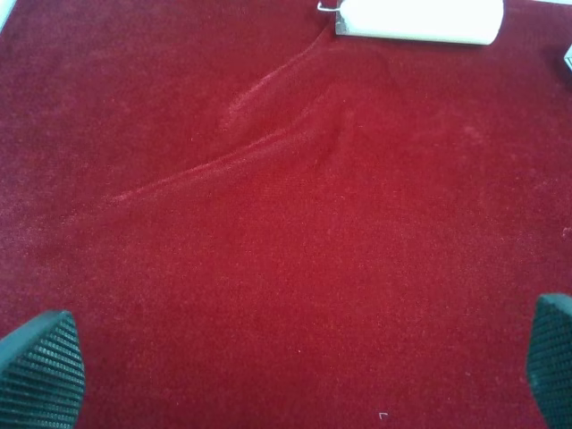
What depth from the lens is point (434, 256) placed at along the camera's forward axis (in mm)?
417

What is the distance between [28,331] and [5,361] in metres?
0.01

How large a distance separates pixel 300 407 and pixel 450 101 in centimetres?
31.5

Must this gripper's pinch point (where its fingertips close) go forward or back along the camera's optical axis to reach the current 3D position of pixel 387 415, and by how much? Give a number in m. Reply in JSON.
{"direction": "forward", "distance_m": 0.228}

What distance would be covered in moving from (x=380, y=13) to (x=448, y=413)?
368 mm

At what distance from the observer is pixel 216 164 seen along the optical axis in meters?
0.45

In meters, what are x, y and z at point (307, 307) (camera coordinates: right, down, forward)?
(0.013, 0.065, 0.384)

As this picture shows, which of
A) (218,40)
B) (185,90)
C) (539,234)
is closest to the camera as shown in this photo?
(539,234)

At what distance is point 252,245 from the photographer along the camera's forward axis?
0.41 metres

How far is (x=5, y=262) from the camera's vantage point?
0.38 meters

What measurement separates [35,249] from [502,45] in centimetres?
47.6

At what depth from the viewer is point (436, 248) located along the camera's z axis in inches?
16.54

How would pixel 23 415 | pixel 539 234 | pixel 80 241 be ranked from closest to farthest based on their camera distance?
1. pixel 23 415
2. pixel 80 241
3. pixel 539 234

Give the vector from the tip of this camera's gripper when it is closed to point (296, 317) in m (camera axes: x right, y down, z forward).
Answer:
(0.002, 0.043, 0.259)

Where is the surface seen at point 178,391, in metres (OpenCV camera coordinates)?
(-0.069, 0.111, 0.345)

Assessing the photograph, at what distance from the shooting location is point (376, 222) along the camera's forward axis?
429 millimetres

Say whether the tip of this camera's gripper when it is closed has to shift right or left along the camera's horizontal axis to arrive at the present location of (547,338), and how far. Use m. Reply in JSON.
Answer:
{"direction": "right", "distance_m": 0.049}

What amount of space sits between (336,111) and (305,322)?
20.5 centimetres

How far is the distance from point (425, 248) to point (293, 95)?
18.6 centimetres

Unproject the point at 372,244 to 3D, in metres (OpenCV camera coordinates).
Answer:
(0.064, 0.022, 0.417)

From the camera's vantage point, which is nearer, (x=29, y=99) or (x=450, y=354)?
(x=450, y=354)

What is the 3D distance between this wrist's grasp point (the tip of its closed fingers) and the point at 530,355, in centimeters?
4.9

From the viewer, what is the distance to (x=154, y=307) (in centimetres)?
37.4

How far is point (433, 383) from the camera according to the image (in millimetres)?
362

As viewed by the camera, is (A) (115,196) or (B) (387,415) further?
(A) (115,196)

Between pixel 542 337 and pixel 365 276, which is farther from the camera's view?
pixel 365 276

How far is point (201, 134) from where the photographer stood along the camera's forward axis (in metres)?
0.46
